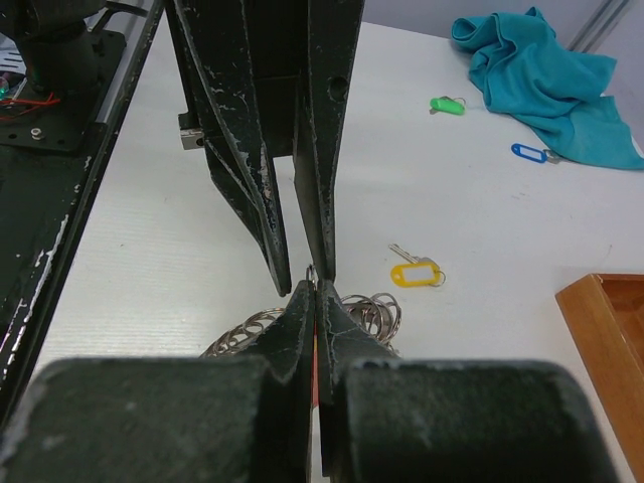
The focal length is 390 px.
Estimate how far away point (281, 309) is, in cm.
32.5
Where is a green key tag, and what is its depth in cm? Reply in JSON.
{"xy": [445, 105], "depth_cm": 52.6}
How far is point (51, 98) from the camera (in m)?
0.381
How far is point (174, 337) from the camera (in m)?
0.296
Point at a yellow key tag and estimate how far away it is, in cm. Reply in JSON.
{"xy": [416, 273], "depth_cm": 36.8}
